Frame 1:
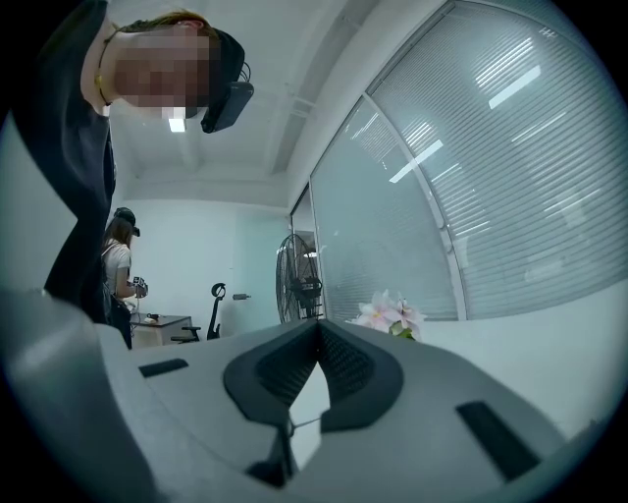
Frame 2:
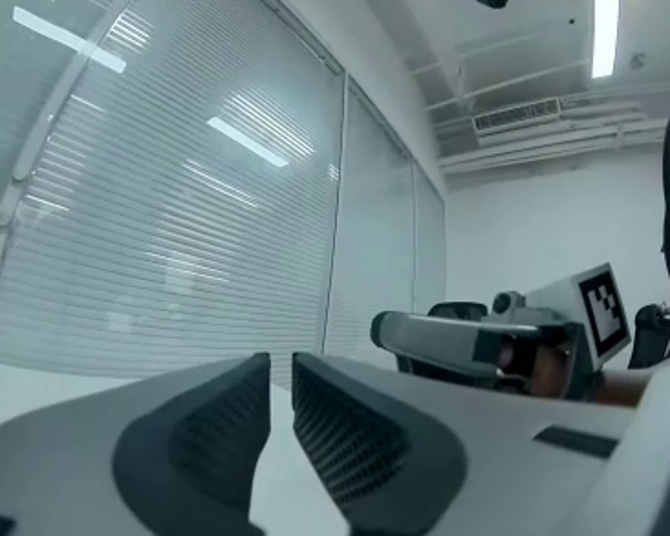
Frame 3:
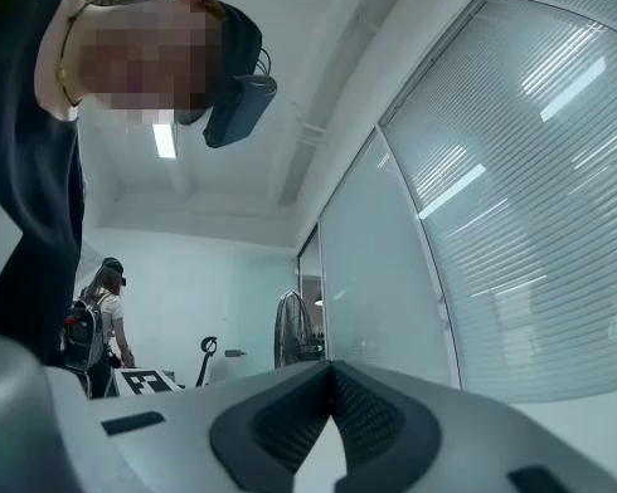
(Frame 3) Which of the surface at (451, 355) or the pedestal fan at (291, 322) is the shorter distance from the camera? The surface at (451, 355)
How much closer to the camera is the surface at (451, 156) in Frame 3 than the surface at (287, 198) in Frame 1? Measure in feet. 6.7 feet
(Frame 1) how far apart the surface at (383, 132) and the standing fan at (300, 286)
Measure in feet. Around 3.7 feet
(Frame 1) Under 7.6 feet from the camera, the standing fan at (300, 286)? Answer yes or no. Yes
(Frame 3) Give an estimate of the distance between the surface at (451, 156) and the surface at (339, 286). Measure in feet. Around 3.6 feet
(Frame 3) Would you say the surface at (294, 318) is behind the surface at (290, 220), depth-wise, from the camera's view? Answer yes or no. No
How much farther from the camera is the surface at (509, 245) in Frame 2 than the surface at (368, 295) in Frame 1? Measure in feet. 5.9 feet
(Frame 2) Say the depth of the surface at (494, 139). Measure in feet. Around 7.9 feet
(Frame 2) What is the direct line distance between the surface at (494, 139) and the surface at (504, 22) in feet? Around 3.5 feet
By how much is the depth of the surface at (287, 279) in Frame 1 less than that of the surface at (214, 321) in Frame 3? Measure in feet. 3.3 feet
